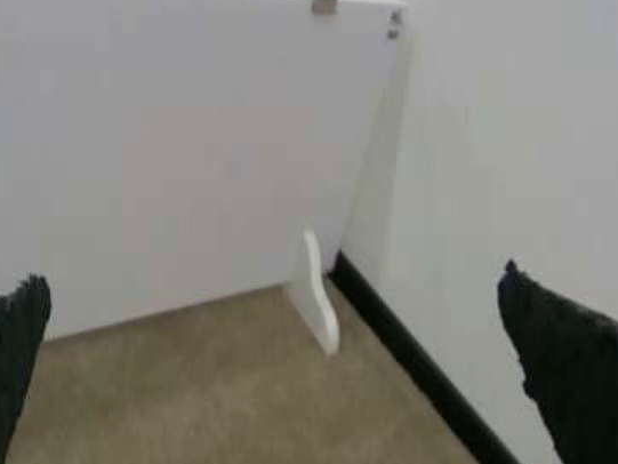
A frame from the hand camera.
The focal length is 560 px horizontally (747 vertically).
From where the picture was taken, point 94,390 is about 79.8 cm away.
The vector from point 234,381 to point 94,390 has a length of 22.7 cm.
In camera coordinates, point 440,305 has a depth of 99.8 cm.
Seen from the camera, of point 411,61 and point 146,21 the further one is point 411,61.
